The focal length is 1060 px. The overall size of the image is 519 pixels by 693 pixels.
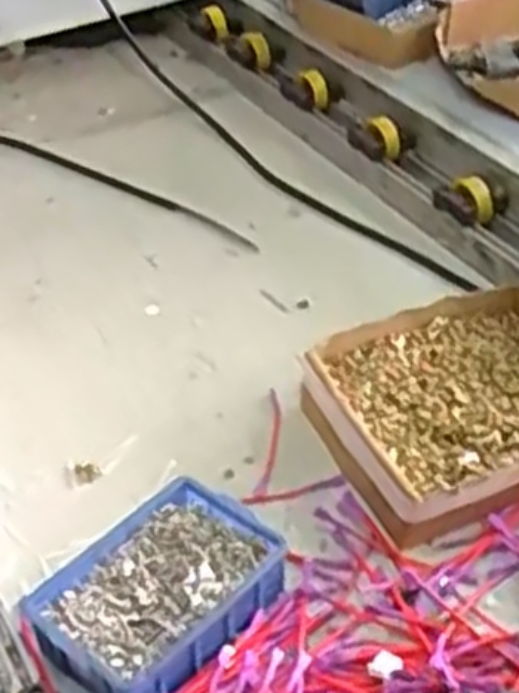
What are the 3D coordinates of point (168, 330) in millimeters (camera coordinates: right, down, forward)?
(-82, -15, 960)

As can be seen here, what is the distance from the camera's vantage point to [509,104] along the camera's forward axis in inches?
39.54

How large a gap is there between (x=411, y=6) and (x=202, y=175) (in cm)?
31.4

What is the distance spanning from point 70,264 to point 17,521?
34.8 centimetres

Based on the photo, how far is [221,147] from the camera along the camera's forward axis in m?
1.19

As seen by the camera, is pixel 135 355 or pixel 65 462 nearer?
pixel 65 462

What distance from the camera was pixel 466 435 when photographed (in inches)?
30.37

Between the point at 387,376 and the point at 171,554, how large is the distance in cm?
23.9

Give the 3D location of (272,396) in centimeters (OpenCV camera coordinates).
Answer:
(1.1, 4.1, 86.5)

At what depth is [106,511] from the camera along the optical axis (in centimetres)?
78.5

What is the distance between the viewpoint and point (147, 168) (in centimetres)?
119.8

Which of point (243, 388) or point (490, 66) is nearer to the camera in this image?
point (243, 388)

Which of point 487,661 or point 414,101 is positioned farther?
point 414,101

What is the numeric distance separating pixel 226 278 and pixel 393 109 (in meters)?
0.29

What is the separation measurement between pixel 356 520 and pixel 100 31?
86.6cm

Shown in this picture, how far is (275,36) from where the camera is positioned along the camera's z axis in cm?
127.8

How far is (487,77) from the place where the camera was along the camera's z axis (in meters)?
1.02

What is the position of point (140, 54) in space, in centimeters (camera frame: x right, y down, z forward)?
(-15.7, -38.4, 139.4)

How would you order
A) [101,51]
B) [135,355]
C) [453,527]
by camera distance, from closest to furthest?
[453,527]
[135,355]
[101,51]

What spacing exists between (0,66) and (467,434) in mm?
892

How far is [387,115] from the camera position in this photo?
112.3 cm

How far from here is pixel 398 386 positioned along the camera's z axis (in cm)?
82.1

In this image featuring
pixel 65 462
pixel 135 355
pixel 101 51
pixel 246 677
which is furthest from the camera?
pixel 101 51
